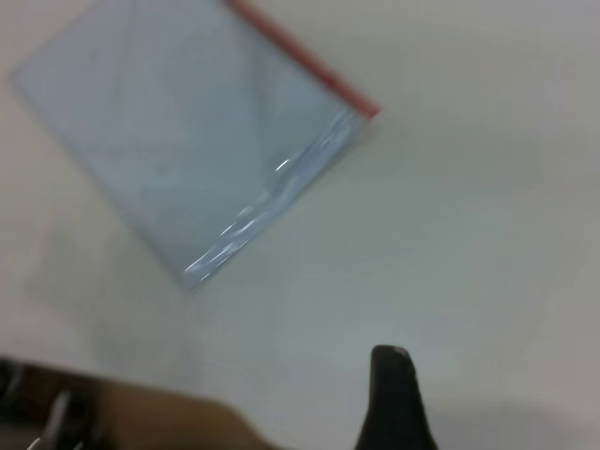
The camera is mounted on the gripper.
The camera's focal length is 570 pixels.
Please tell me the depth of the bag at x=178, y=122 as seen from the camera. No need to be exact. Answer in a sentence.
The image puts the bag at x=178, y=122 at a depth of 54 centimetres.
Please tell me the depth of the point at x=98, y=127 as seen from the camera. No need to be exact. Answer in a sentence.
The image puts the point at x=98, y=127 at a depth of 56 centimetres.
Please tell me the depth of the point at x=110, y=351 as seen from the camera. No need to be exact. Answer in a sentence.
The image puts the point at x=110, y=351 at a depth of 50 centimetres.
Please tell me the depth of the point at x=360, y=399 as seen from the camera. No need to be exact. Answer in a sentence.
The image puts the point at x=360, y=399 at a depth of 45 centimetres.
Please tell me the depth of the point at x=451, y=283 as seen from the camera. No need to be exact. Answer in a sentence.
The image puts the point at x=451, y=283 at a depth of 46 centimetres.
Please tell me the depth of the point at x=423, y=255 as seen from the camera. No need to be exact. Answer in a sentence.
The image puts the point at x=423, y=255 at a depth of 47 centimetres.
Report the point-to-point distance between the point at x=473, y=193 and the bag at x=178, y=122. No need to be exact. Answer in a sentence.
The distance of the point at x=473, y=193 from the bag at x=178, y=122 is about 28 centimetres.
If you stretched a string from the point at x=110, y=351 straight to the point at x=98, y=127, how long would it be? No need to be exact. Answer in a sentence.
The straight-line distance between the point at x=110, y=351 and the point at x=98, y=127 is 22 centimetres.
